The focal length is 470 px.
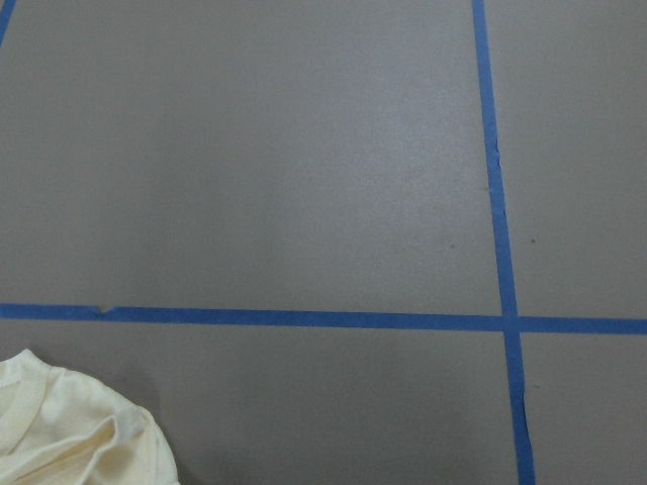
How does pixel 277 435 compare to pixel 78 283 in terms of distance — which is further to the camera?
pixel 78 283

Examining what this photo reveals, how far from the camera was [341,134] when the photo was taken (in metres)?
0.348

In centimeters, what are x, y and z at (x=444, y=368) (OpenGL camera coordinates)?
(7.4, -7.9, -28.9)

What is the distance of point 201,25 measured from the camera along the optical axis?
0.387 meters

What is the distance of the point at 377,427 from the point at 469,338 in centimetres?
8.0

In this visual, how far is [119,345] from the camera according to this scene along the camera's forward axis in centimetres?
29.7

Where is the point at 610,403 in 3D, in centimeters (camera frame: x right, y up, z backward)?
(17.2, -9.8, -28.1)

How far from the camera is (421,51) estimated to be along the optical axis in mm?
374

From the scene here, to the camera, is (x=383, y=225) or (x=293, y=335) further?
(x=383, y=225)

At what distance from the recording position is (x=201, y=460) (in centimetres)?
27.3

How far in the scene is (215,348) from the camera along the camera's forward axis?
0.296 metres

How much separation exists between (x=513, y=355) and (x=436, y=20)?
10.67 inches

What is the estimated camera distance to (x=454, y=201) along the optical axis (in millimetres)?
328

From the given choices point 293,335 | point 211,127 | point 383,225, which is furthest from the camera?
point 211,127

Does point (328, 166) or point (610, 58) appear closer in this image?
point (328, 166)

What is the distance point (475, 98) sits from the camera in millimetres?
358

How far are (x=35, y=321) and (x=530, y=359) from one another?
0.316 meters

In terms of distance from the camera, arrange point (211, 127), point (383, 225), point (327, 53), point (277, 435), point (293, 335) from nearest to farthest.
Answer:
point (277, 435)
point (293, 335)
point (383, 225)
point (211, 127)
point (327, 53)

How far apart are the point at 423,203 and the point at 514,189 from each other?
0.066 metres

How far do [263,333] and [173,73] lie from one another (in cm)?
22.1

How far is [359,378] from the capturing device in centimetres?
28.8

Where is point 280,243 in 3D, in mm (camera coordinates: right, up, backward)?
(-30, -1, -319)

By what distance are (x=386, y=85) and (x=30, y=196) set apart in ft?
0.903
